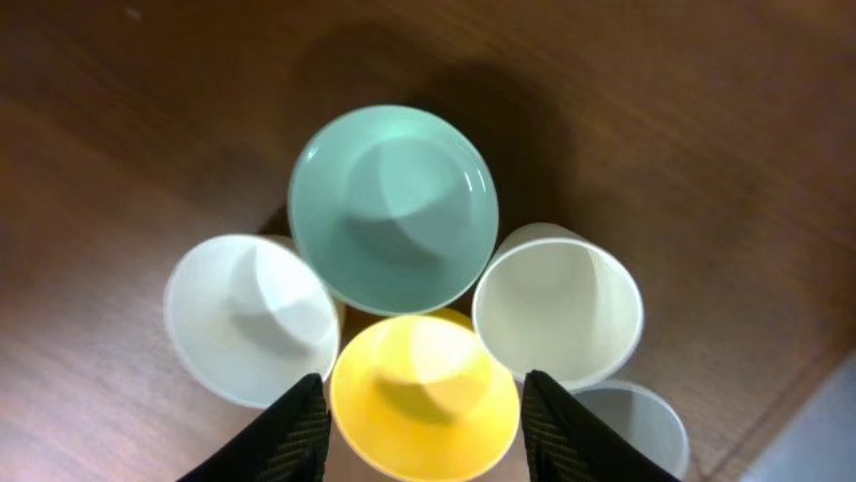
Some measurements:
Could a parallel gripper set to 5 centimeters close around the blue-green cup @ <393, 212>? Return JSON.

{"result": false}

